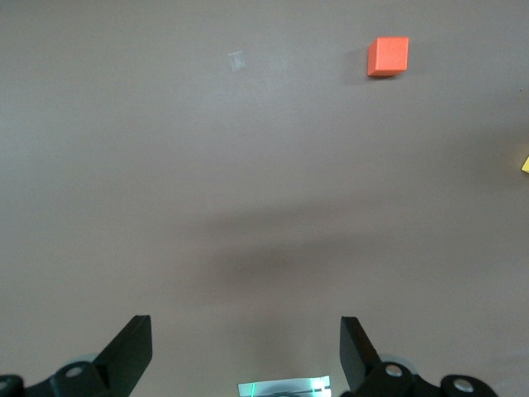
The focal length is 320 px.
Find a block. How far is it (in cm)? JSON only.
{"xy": [388, 51], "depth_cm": 49.0}
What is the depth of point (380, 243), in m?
0.61
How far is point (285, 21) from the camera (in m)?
0.53
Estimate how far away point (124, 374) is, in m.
0.12
